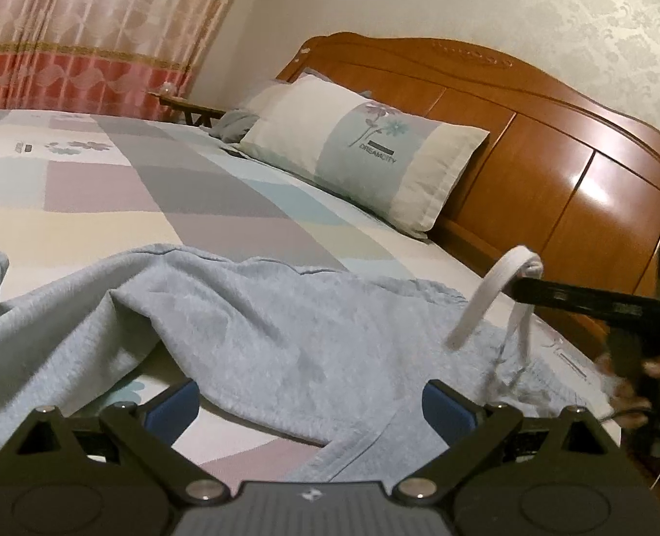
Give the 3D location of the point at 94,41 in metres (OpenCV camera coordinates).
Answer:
(-1.269, -1.302, 1.393)

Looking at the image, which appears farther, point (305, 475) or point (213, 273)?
point (213, 273)

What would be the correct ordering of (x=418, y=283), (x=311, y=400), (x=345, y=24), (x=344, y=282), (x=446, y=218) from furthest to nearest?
(x=345, y=24) → (x=446, y=218) → (x=418, y=283) → (x=344, y=282) → (x=311, y=400)

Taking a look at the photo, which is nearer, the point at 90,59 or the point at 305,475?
the point at 305,475

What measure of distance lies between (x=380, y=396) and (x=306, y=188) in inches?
27.66

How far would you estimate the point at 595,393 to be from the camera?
0.486 metres

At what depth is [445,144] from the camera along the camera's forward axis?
2.736ft

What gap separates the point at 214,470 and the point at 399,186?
2.522 ft

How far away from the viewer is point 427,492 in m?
0.055

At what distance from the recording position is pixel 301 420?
0.772ft

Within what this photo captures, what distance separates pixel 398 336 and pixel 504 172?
0.675 metres

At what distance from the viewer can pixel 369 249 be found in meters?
0.655

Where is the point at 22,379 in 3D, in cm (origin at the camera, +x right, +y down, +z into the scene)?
(-18.3, 6.3, 14.9)

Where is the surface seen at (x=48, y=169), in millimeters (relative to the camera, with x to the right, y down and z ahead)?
(-447, -170, 435)

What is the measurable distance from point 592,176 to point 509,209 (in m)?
0.249

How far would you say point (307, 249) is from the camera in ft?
1.741

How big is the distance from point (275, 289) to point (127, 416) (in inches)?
11.81

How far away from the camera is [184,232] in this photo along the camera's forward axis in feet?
1.392

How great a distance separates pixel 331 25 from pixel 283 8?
0.513 m

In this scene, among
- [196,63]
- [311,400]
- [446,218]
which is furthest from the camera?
[196,63]

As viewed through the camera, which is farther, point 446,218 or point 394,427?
point 446,218

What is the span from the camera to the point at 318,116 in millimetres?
944

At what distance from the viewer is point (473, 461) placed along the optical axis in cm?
6.5
